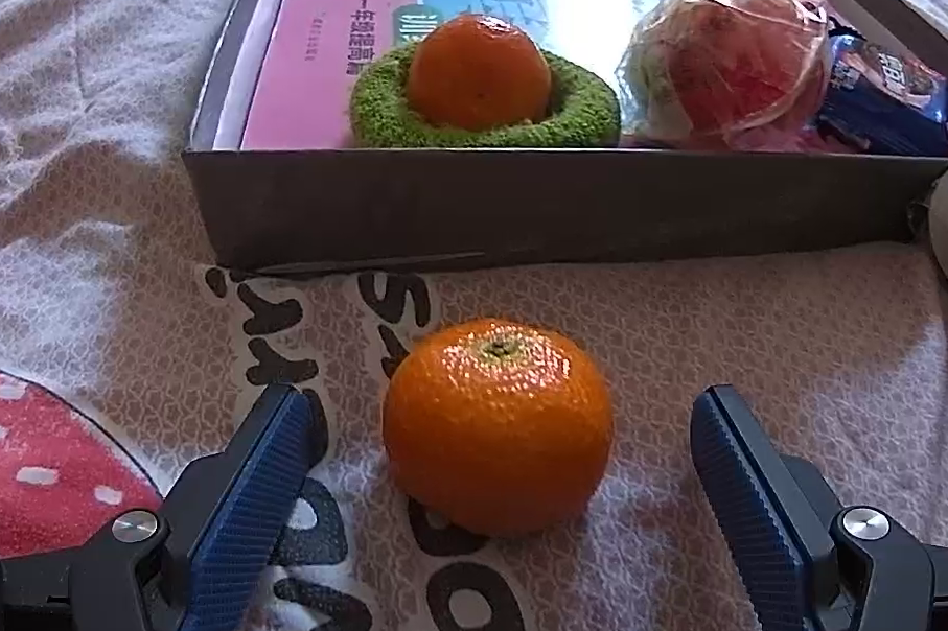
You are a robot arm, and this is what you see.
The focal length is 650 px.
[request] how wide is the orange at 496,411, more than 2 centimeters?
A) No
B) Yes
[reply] B)
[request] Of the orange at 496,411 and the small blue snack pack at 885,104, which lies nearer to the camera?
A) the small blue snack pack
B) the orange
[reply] B)
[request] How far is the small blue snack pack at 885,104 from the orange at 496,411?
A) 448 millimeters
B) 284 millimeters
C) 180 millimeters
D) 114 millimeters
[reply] C)
